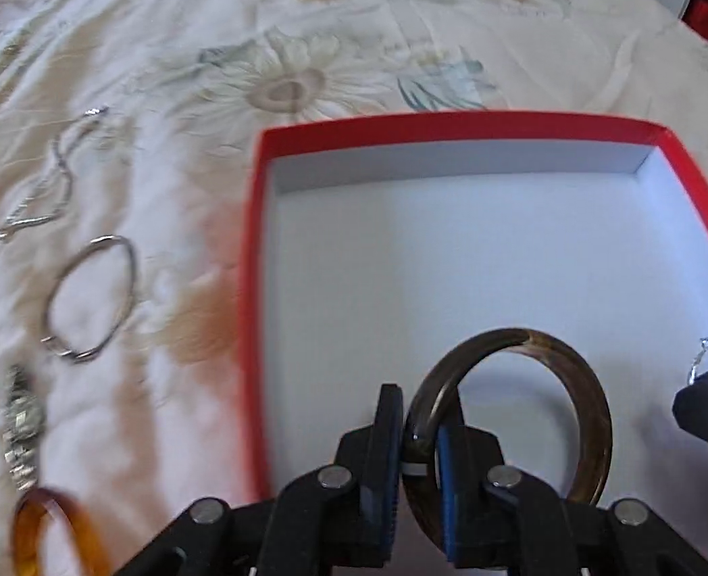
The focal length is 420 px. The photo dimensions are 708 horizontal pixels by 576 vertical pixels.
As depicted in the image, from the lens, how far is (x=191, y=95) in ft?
0.77

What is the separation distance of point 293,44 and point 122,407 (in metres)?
0.26

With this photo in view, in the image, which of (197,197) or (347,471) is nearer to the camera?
(347,471)

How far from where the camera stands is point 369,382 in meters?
0.15

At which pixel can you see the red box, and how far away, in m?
(459, 128), 0.167 m

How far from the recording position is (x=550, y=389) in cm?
14.1

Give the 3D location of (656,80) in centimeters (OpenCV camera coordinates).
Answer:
(24.3, -17.7, 24.4)

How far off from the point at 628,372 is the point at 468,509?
0.394ft

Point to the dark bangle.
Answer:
[509, 428]

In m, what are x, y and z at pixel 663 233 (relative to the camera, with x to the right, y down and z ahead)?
(0.160, -0.029, 0.172)

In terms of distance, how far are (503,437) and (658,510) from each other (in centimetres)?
8.0

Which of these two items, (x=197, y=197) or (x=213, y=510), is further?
(x=197, y=197)

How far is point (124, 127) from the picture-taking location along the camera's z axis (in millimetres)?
234

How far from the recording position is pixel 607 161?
18.3cm

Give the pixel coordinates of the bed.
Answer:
[324,1]

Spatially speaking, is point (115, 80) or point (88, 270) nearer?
point (88, 270)

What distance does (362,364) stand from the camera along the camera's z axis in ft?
0.50

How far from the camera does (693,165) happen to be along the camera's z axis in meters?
0.15

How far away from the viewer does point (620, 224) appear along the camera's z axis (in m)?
0.17

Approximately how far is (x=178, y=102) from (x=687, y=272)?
31.3cm
